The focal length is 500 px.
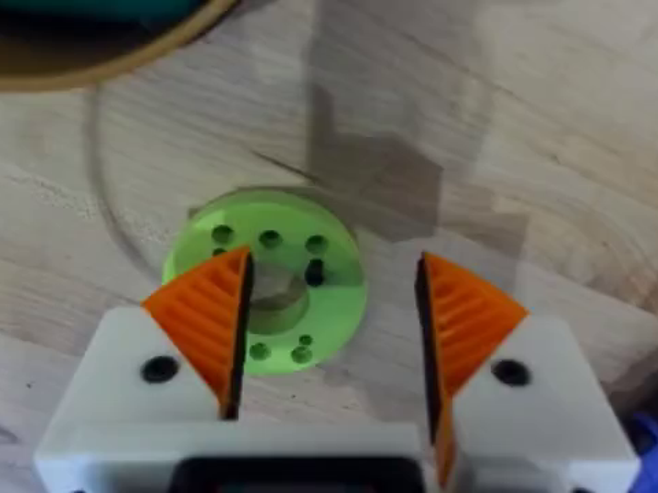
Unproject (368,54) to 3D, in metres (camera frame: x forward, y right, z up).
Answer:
(0.191, 0.015, 0.074)

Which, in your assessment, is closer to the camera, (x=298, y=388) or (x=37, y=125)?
(x=37, y=125)

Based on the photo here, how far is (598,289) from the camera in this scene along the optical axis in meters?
0.24

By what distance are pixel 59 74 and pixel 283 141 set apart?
112mm

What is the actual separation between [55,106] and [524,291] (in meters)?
0.22

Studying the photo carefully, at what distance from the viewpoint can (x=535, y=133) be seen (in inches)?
8.17

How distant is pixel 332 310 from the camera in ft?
0.72

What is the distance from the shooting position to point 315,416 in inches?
10.90

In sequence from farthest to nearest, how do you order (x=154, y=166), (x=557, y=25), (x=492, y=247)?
(x=492, y=247), (x=154, y=166), (x=557, y=25)

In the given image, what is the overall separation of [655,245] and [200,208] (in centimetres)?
20.8

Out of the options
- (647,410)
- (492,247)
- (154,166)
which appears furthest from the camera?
(647,410)

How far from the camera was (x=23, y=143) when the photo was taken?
0.20m

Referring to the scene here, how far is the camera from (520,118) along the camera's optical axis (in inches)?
8.05

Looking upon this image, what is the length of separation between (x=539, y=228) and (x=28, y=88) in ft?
0.67

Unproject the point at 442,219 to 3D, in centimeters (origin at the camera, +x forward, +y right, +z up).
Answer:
(22.4, 5.0, 1.2)

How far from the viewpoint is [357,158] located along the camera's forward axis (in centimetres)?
21.0

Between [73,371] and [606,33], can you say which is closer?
[606,33]

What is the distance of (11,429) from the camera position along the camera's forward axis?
27.5 centimetres

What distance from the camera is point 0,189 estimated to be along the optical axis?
0.21 metres

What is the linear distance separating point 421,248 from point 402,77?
3.03 inches

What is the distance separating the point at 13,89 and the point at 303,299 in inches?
5.92

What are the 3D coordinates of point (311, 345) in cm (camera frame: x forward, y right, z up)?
(22.9, -0.8, -4.5)

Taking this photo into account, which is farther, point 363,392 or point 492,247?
point 363,392
